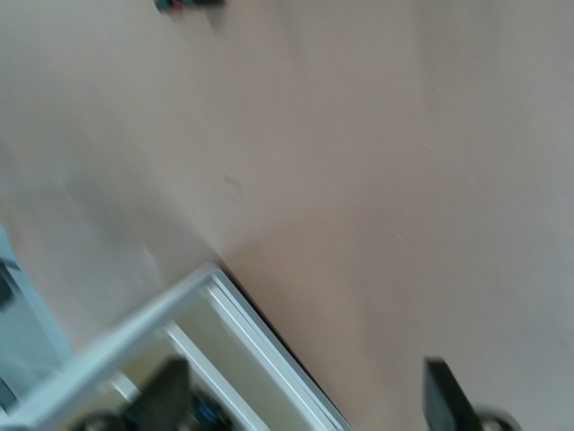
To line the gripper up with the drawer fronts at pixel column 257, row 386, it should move 83 mm to the left and 159 mm down.
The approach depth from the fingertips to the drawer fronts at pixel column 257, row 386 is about 316 mm.
